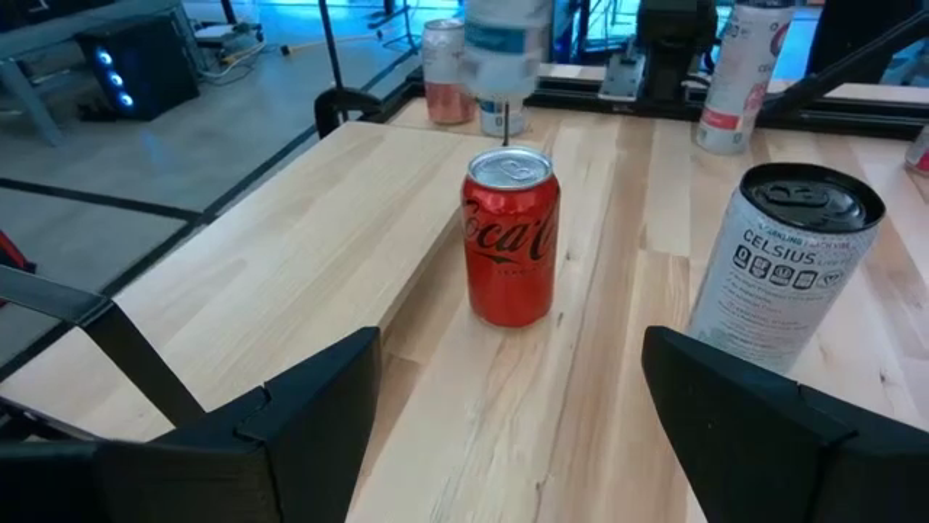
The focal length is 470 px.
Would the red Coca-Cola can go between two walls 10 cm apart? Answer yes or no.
yes
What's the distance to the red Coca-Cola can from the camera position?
30.6 cm
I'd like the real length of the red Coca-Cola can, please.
13.2 cm
